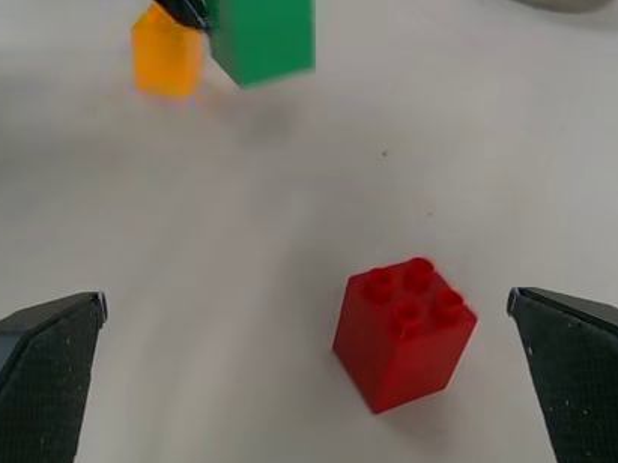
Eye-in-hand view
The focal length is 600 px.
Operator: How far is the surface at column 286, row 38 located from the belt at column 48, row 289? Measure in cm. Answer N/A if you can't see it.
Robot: N/A
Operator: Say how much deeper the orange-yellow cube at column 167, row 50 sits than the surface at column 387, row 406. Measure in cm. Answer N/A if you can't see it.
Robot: 13.0 cm
